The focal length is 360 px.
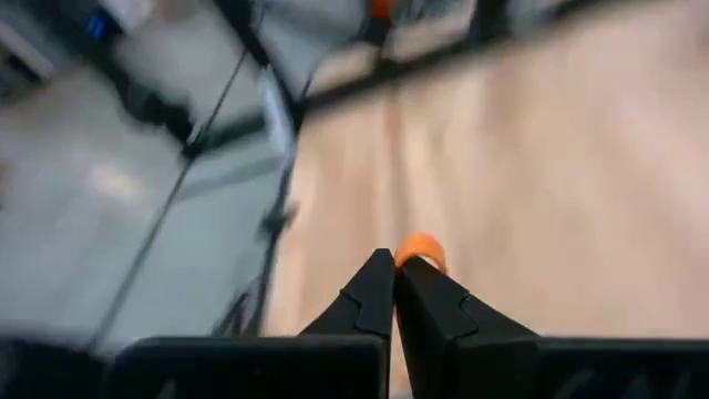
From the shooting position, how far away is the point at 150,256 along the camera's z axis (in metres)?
2.060

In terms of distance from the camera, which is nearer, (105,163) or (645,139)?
(645,139)

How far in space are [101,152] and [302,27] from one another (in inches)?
152.81

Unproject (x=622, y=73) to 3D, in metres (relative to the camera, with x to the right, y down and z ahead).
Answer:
(0.317, -0.153, 0.421)

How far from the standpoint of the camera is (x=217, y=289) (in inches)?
65.78

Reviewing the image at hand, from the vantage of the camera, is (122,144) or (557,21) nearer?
(557,21)

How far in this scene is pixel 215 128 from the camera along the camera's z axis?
73.2cm

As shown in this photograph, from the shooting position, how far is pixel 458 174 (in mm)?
428

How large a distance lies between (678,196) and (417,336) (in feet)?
1.167

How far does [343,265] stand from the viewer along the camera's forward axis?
1.350 feet

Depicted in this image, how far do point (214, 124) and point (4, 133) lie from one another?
17.694 feet

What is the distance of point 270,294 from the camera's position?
1.405 ft

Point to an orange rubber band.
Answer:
(419, 251)

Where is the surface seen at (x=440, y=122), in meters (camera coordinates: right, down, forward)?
(0.118, -0.111, 0.501)

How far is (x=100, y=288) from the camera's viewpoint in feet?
6.796

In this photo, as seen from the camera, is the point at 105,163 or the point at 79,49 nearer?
the point at 79,49

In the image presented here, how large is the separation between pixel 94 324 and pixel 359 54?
2.050 meters

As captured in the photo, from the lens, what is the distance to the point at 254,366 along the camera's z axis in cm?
3.4
